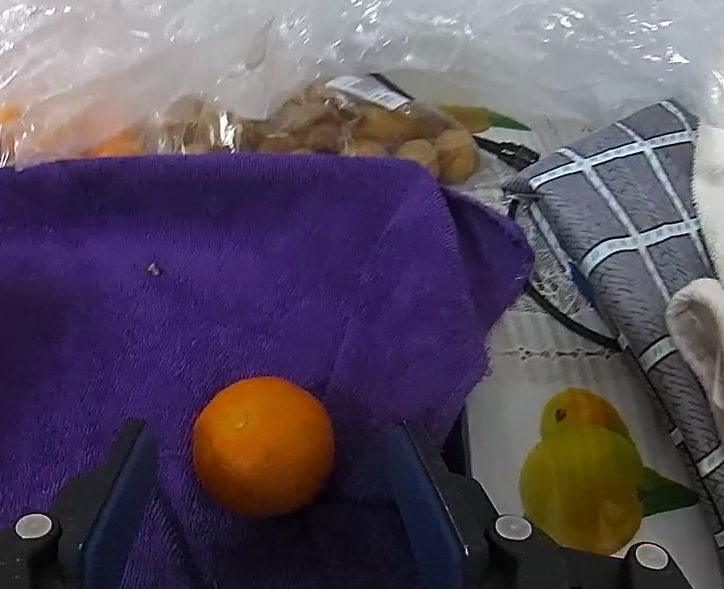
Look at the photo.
Query: Where along the depth axis is the purple towel at (70, 319), counting from the camera, in metres? Answer in JSON.
Result: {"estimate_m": 0.174}
Query: For this image, is the spot at (225, 498) less than 0.26 metres away from the camera? Answer in JSON.
Result: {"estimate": true}
Query: What is the distance between the camera and the checked grey cloth at (659, 319), in metres? Answer in JSON.
Result: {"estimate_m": 0.156}
Query: If I'm looking through this camera, how far away is the spot at (45, 465), in metres? Answer in JSON.
Result: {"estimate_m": 0.133}
